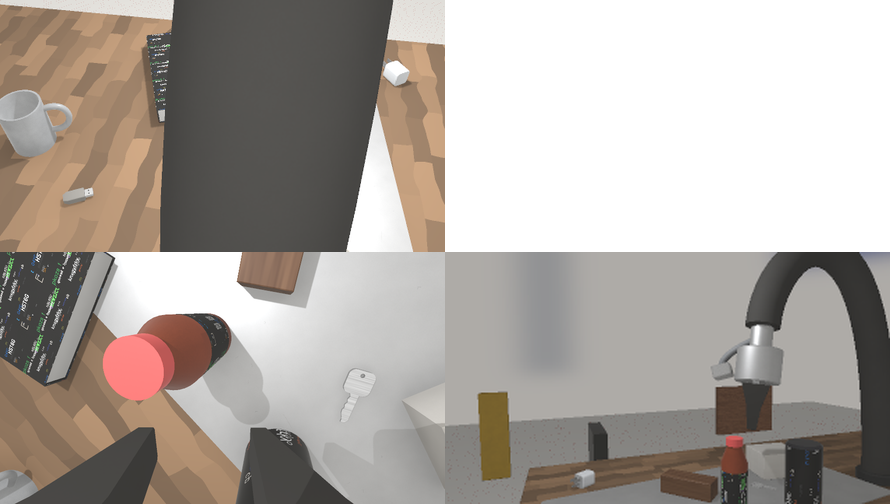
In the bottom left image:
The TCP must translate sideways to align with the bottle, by 1.8 cm to the left.
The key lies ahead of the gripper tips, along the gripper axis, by 12.5 cm.
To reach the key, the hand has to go right.
